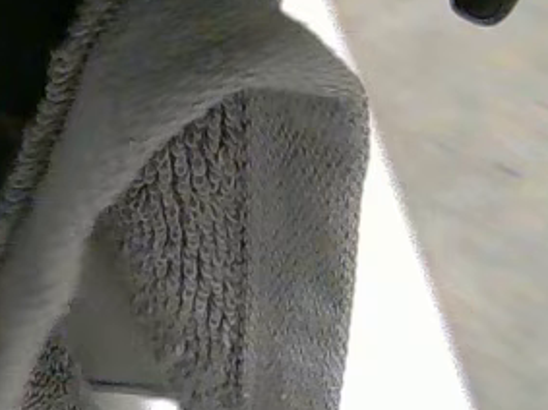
Q: Measure the straight-line distance from the surface at (467, 74) to the surface at (337, 10).
A: 19.3 cm.
Q: Measure the straight-line distance from the surface at (448, 225) to the surface at (479, 120).
A: 10.3 cm.
Q: Measure the straight-line distance from the surface at (411, 244) to the surface at (405, 122).
A: 13.4 cm.
Q: What's the camera depth reading for the surface at (479, 120)?
A: 73.0 cm.
